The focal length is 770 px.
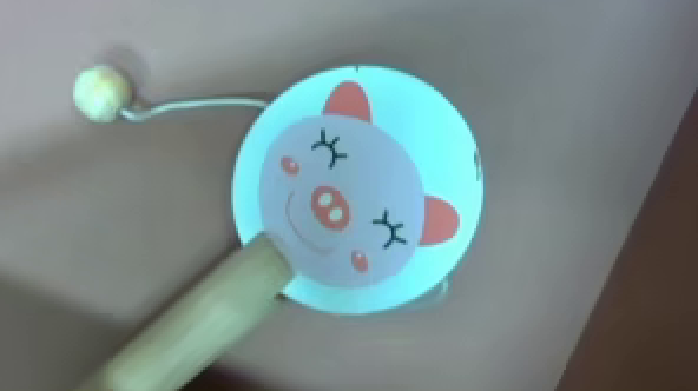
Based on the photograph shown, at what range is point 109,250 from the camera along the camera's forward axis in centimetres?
16.6

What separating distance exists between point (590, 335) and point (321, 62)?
0.083 meters

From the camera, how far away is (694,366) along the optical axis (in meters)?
0.131

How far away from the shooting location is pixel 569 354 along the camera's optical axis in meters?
0.175

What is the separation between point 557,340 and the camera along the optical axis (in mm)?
174

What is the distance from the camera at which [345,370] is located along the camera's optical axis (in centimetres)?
17.1

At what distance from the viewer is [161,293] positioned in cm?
16.7

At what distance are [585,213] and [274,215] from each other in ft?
0.223

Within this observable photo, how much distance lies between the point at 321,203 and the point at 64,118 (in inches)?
2.37

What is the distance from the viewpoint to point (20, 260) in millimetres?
165

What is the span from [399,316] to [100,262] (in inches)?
2.68

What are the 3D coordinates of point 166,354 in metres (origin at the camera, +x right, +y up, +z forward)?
(-0.038, -0.033, 0.154)

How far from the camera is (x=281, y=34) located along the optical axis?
0.166 metres

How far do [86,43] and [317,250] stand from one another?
0.067 meters

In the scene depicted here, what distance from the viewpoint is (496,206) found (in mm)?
171

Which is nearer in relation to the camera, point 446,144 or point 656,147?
point 446,144

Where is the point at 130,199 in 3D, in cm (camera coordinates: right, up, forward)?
(-4.8, -0.1, 16.6)

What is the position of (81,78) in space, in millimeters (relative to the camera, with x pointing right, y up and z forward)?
(-57, 25, 161)
